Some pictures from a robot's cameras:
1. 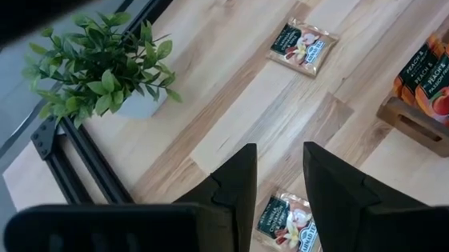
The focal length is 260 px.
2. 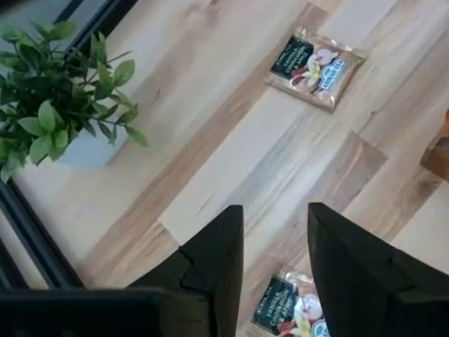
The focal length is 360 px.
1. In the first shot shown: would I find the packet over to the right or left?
right
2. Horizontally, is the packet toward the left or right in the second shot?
right
